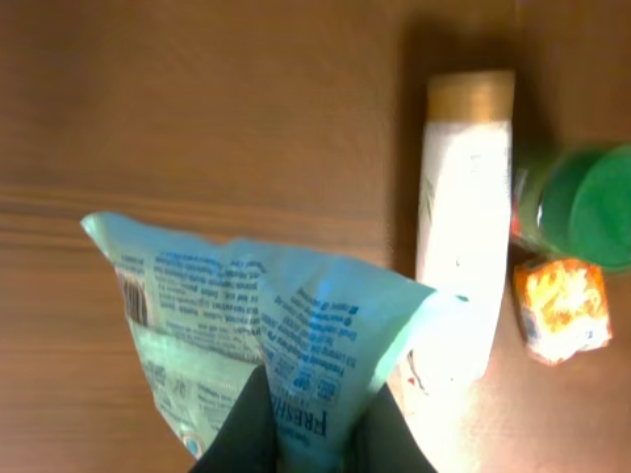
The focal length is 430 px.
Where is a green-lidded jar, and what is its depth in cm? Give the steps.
Position in the image: (597, 195)
Opposite edges: (596, 146), (596, 264)
Size in the image = 264 - 146 = 118 px
True size ≈ 6.6 cm
Distance from the camera = focal length · true size / size in the image = 430 · 6.6 / 118 = 24.1 cm
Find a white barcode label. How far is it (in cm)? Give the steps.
Position in the image: (136, 309)
Opposite edges: (129, 275), (139, 322)
Size in the image = √((139 - 129)² + (322 - 275)²) = 48 px
True size ≈ 1.3 cm
Distance from the camera = focal length · true size / size in the image = 430 · 1.3 / 48 = 11.6 cm
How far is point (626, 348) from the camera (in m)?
0.350
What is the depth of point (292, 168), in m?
0.271
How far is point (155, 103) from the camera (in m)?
0.250
